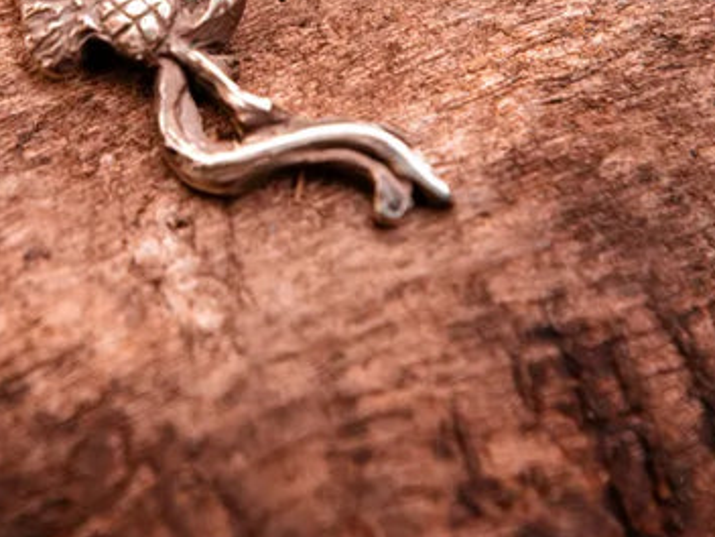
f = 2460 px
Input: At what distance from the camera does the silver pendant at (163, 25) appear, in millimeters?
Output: around 132 mm
